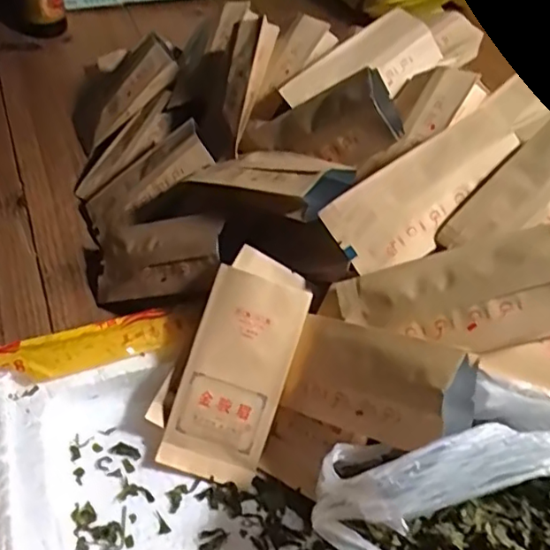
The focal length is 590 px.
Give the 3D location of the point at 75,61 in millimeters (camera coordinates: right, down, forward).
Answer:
(-223, -239, 655)

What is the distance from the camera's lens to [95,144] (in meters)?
0.513

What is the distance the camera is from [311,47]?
0.430 m

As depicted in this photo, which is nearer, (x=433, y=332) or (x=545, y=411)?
(x=545, y=411)

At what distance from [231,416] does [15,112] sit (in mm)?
472

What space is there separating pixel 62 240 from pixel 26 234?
3.4 cm

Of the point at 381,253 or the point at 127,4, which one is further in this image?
the point at 127,4

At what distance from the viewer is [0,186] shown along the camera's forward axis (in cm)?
48.8

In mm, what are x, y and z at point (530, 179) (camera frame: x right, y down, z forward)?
(131, -49, 300)

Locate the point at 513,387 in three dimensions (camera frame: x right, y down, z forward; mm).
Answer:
(109, 52, 268)

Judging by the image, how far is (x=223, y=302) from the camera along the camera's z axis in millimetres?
312

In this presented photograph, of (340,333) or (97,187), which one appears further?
(97,187)

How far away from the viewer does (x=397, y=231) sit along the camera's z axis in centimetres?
31.5

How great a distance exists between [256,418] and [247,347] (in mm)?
38

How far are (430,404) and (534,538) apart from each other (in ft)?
0.237

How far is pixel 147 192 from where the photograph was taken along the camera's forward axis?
0.432 metres

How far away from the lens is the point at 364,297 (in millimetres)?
312

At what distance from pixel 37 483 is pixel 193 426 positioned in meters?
0.079

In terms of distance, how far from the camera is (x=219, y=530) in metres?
0.298

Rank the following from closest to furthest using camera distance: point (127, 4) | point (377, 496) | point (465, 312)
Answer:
point (377, 496) < point (465, 312) < point (127, 4)

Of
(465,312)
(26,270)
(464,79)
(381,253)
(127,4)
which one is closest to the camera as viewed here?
(465,312)

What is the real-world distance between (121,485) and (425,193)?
0.225m

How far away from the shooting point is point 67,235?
0.447m
